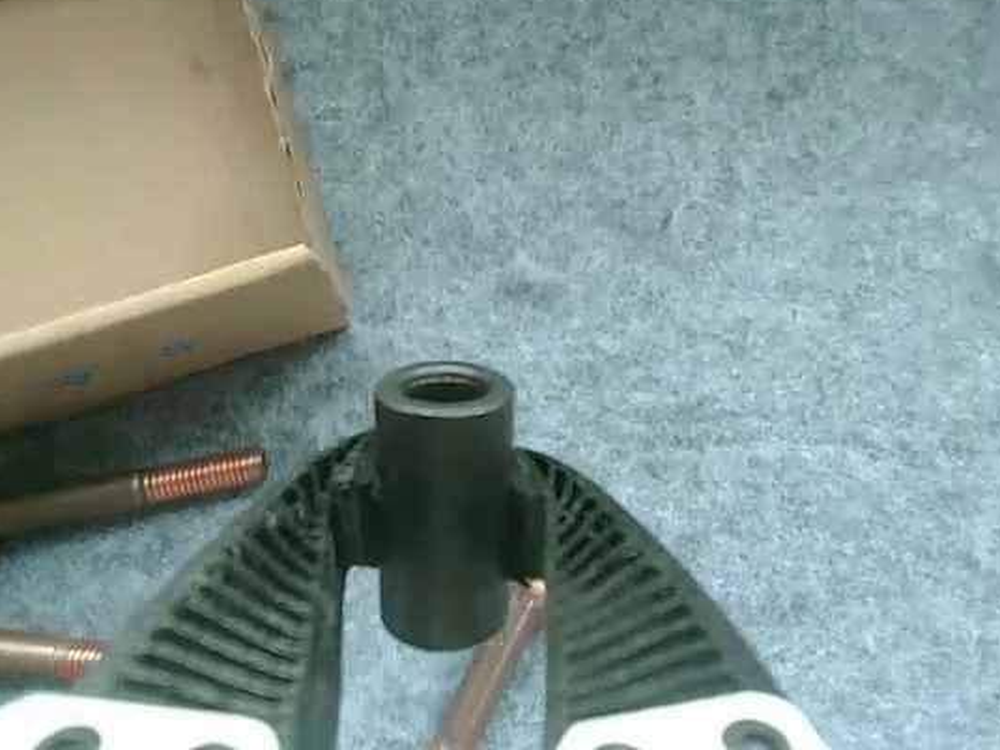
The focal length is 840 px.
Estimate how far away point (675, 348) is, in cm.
22.2
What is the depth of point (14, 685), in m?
0.198
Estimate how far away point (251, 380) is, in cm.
21.8
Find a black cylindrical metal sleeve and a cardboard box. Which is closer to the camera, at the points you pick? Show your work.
Black cylindrical metal sleeve: pixel (445, 414), depth ≈ 10.9 cm
Cardboard box: pixel (101, 230), depth ≈ 22.7 cm
Compare the depths: 10.9 < 22.7
Closer: black cylindrical metal sleeve
